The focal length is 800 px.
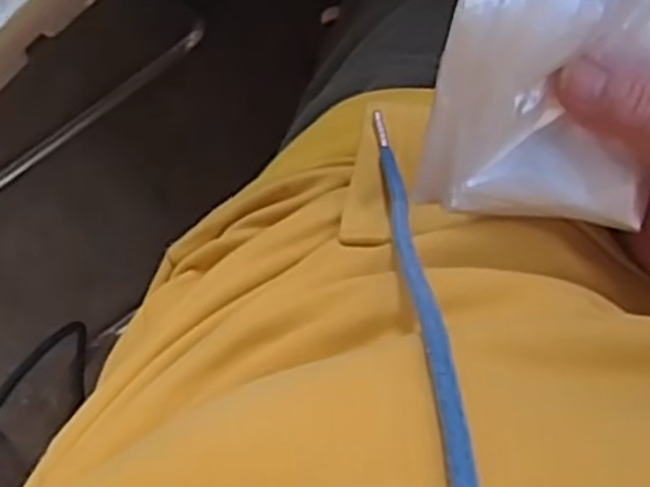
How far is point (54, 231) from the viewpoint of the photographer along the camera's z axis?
938 mm

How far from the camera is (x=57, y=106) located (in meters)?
0.920

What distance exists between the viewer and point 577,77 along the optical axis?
27.2cm

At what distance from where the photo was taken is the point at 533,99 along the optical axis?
10.92 inches

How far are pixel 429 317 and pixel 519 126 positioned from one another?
0.314 ft

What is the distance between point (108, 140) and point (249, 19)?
0.723ft

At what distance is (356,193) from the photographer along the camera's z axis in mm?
346

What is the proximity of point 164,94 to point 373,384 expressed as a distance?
78.8 centimetres

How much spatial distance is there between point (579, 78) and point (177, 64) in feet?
2.372

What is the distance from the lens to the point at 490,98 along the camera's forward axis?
282 millimetres

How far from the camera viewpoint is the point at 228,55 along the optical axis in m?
0.938

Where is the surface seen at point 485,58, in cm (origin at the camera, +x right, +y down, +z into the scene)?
(5.2, -6.2, 27.5)

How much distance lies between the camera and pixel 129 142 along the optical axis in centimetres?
94.4

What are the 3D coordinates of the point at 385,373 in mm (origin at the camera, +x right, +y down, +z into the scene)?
(15, 34, 211)

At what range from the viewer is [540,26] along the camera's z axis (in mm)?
259

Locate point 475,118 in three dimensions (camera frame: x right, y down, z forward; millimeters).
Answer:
(51, -44, 288)

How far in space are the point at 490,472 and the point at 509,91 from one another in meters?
0.135
